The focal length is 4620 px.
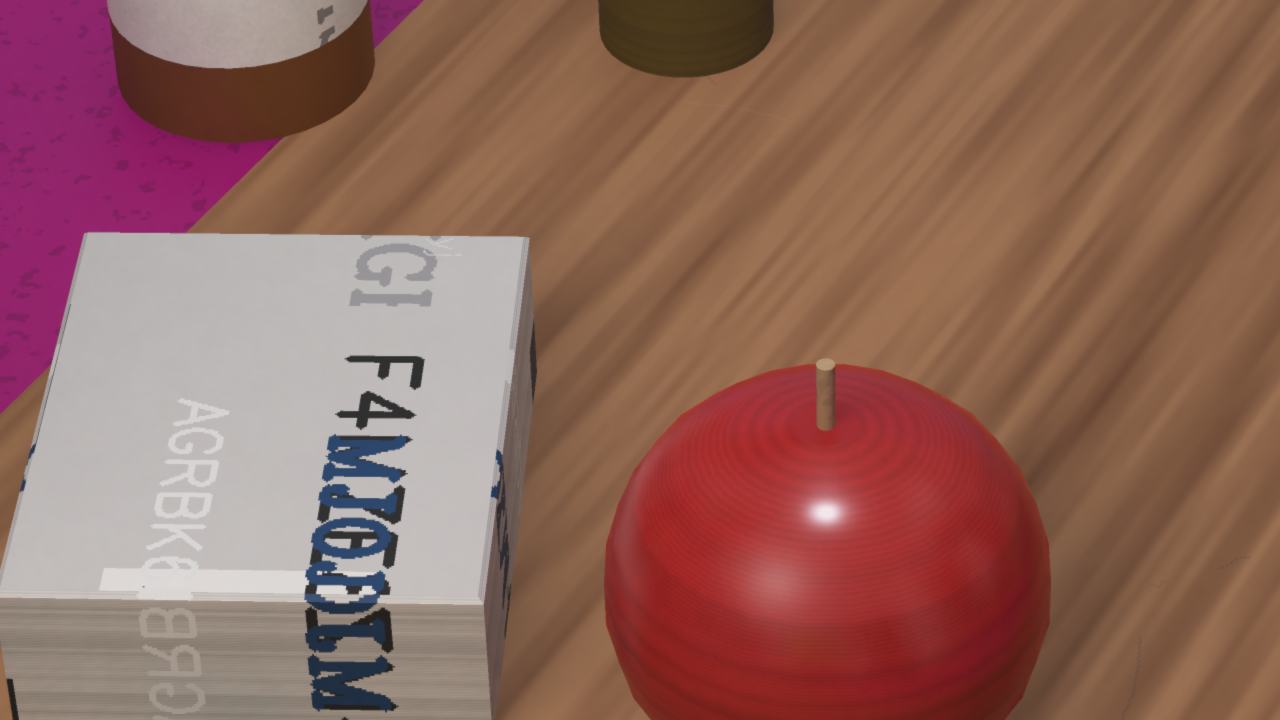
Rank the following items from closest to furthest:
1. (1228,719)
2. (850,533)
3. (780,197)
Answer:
(850,533) < (1228,719) < (780,197)

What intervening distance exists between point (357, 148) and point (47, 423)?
113mm

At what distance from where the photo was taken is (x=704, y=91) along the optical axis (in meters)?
0.77

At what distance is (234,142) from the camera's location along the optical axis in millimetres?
758

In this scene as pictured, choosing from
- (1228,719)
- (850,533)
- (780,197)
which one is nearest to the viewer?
(850,533)

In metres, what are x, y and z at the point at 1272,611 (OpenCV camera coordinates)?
(0.090, 0.036, 0.661)

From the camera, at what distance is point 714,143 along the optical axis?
754 millimetres

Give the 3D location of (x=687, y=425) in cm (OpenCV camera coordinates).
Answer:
(0.6, 0.9, 61.8)

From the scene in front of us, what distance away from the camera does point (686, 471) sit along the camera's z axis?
0.61 meters

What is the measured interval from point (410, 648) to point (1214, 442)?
13.4 centimetres

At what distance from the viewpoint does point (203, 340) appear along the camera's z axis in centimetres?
67.3

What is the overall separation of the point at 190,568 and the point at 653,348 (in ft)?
0.35

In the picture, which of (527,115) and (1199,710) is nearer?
(1199,710)

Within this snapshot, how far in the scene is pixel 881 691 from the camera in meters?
0.60

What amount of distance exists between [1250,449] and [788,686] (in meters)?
0.12

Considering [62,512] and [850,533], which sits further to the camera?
[62,512]

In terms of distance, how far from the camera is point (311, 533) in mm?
638

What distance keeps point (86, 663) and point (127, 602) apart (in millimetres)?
13

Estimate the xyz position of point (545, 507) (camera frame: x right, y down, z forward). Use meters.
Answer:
(-0.014, 0.022, 0.683)

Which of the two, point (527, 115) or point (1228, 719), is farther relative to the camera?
point (527, 115)

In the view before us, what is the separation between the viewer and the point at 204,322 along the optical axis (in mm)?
676

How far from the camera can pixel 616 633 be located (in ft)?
2.03

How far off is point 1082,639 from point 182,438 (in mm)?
131
